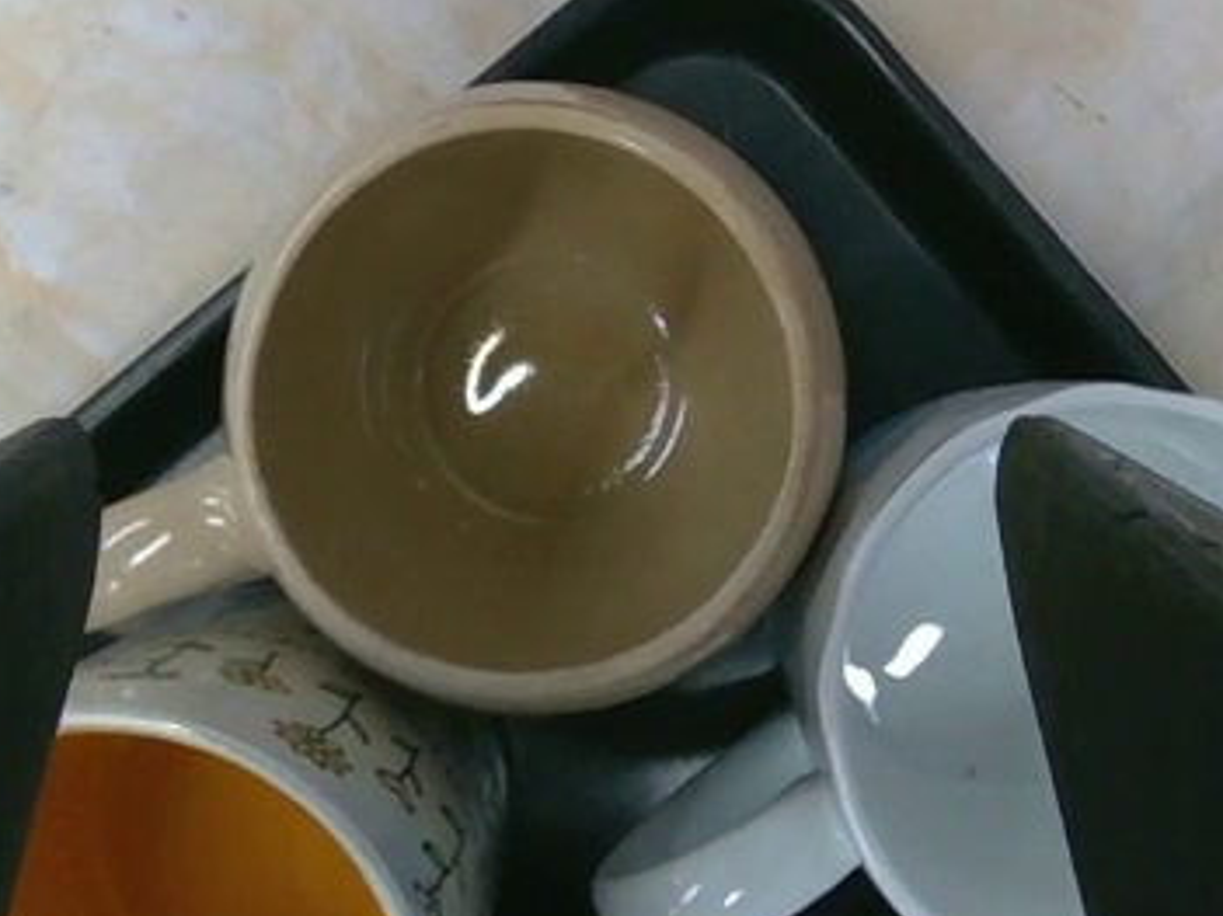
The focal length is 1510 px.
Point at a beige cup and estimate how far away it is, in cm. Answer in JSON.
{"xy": [517, 478], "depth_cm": 29.4}
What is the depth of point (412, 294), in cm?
27.6
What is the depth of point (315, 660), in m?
0.231
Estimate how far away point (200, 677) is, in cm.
20.4
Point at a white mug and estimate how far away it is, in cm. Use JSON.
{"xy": [886, 781], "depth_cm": 21.6}
